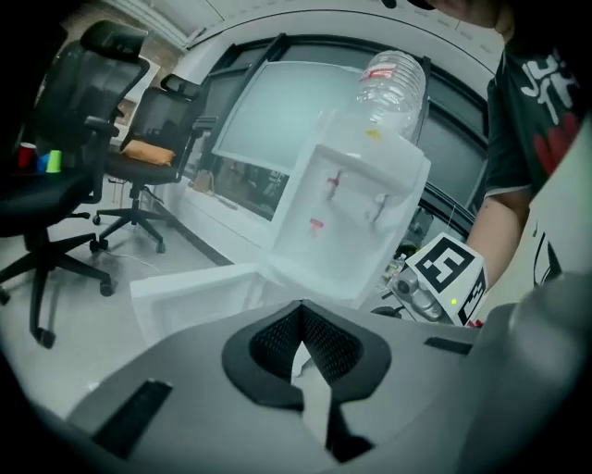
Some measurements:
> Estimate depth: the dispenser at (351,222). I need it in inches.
It's 12.8 in away.
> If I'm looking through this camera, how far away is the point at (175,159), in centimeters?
Looks like 72.4 cm.
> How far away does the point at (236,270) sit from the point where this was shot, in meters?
Close to 0.331 m.
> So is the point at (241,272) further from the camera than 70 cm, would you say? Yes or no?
No
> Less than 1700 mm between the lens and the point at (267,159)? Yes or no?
Yes
